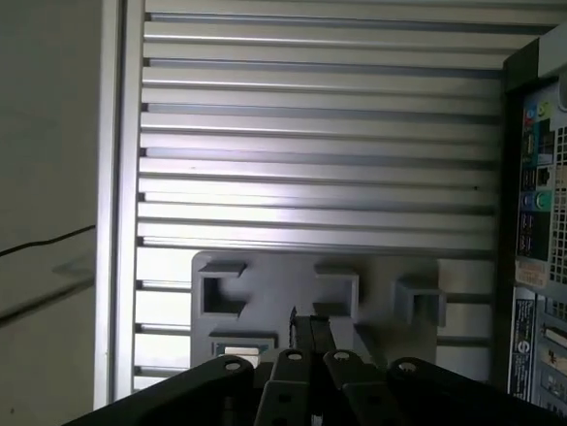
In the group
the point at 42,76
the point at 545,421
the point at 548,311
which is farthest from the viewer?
the point at 42,76

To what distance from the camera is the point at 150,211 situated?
13.48 inches

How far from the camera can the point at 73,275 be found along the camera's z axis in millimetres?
1178

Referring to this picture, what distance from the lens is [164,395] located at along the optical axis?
0.094 metres

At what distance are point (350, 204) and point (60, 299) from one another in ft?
3.815

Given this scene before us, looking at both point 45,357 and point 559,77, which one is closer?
point 559,77

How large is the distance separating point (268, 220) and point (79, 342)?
1121mm

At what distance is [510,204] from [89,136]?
1.180 metres

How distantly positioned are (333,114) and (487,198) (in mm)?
155

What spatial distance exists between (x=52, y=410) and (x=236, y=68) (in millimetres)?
1335

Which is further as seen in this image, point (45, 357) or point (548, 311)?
point (45, 357)

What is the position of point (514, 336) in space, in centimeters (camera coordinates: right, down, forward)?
(19.6, 10.4, 32.3)

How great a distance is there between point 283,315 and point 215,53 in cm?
23.9

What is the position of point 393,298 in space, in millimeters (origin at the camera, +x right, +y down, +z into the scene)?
(97, 75, 337)

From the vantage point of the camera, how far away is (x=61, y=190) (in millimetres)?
1174

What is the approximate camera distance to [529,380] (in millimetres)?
323

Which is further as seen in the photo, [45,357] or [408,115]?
[45,357]

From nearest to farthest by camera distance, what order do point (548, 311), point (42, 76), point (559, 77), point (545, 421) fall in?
point (545, 421) → point (559, 77) → point (548, 311) → point (42, 76)

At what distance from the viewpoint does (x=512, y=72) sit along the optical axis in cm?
30.8

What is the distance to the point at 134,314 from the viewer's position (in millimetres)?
348

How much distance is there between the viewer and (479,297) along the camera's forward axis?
0.342m

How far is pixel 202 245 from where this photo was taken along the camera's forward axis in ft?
1.129

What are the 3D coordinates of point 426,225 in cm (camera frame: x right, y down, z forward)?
(12.8, 1.1, 34.1)
